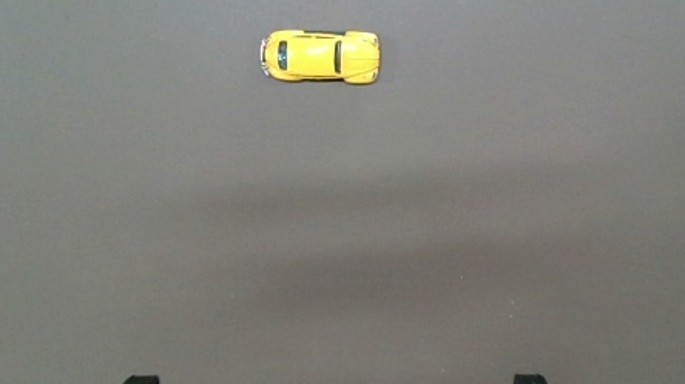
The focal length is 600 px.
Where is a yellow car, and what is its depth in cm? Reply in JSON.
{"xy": [295, 53], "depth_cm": 54.0}
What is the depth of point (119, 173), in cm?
58.5
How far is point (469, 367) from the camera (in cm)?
63.3
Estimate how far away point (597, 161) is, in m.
0.591
